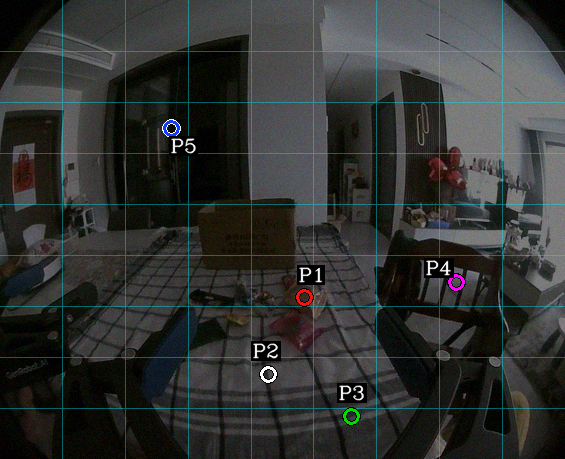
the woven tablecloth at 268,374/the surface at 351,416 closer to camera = surface at 351,416
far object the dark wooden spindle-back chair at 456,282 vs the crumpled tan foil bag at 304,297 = dark wooden spindle-back chair
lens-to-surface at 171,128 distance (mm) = 1545
